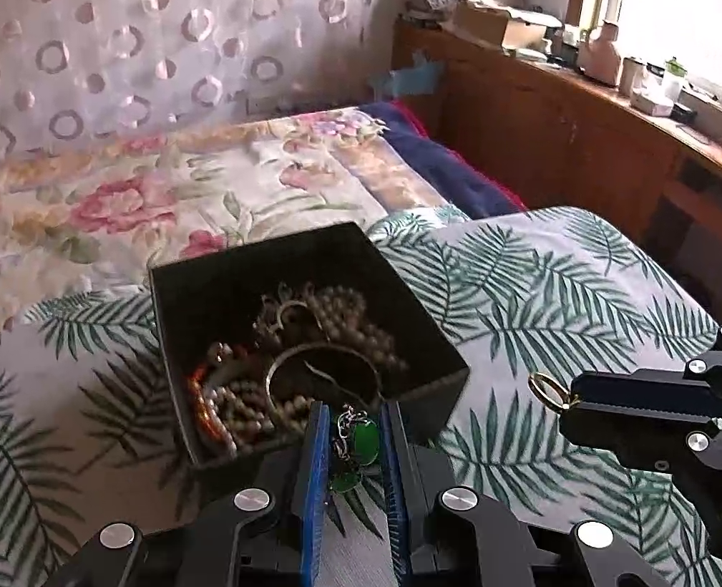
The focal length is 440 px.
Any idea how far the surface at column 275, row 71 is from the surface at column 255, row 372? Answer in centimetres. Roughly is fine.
Around 193 cm, point to point.

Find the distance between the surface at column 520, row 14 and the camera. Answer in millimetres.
Around 1374 mm.

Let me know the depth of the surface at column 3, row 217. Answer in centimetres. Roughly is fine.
About 80 cm.

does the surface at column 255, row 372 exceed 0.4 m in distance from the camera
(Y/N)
N

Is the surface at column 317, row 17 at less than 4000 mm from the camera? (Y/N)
Y

